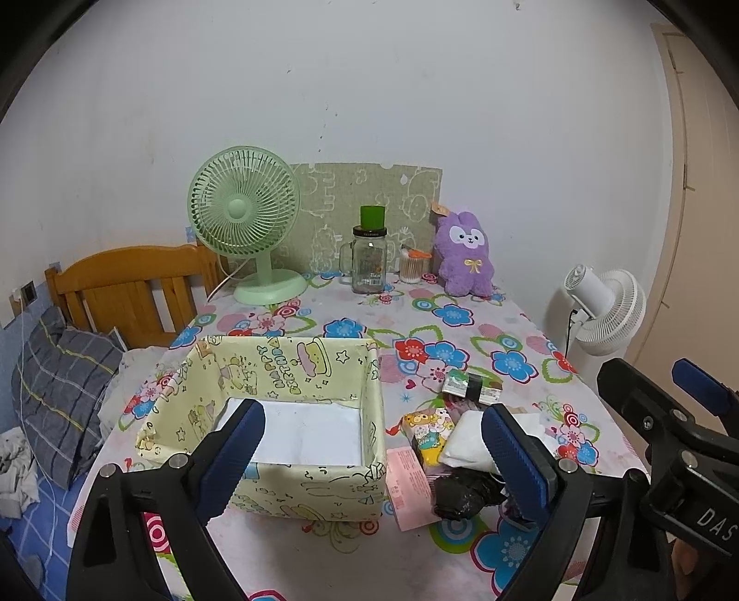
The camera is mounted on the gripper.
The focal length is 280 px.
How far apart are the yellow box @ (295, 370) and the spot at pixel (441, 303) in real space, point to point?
38.3 centimetres

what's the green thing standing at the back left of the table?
a green desk fan

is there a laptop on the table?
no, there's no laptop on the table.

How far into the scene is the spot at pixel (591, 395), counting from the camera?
33.8 centimetres

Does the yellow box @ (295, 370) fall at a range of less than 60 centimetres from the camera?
Yes

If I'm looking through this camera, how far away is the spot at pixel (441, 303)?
59.2 centimetres

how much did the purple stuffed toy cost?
can't tell from the photo

